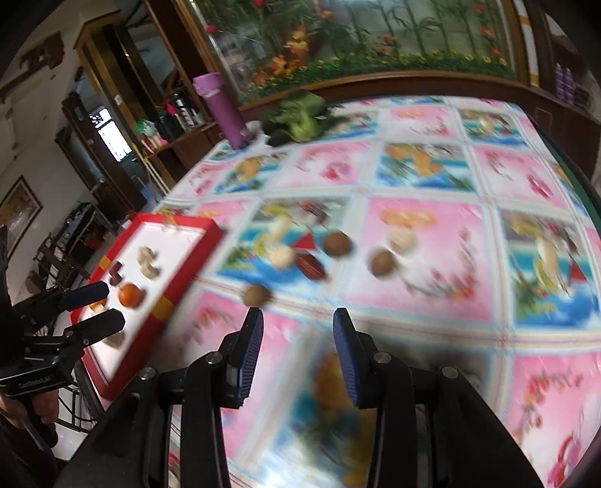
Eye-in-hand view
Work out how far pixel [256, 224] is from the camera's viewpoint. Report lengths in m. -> 0.271
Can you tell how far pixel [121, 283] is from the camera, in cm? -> 28.8
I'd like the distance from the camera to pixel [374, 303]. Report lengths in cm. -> 15.9
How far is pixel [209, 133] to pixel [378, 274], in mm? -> 1505
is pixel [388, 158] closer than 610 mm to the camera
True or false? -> true
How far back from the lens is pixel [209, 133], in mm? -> 1276
